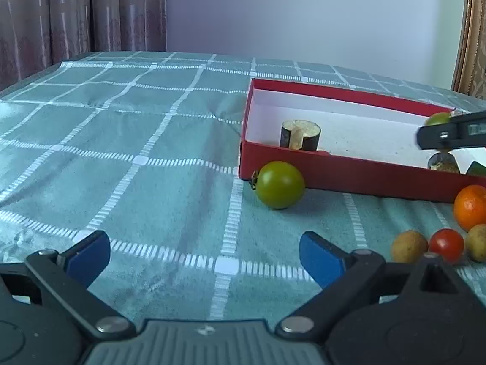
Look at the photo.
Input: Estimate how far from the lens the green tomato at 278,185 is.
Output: approx. 211 mm
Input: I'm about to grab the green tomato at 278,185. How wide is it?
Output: approx. 33 mm
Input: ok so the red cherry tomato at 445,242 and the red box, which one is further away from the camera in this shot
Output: the red box
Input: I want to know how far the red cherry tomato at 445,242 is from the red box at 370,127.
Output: approx. 220 mm
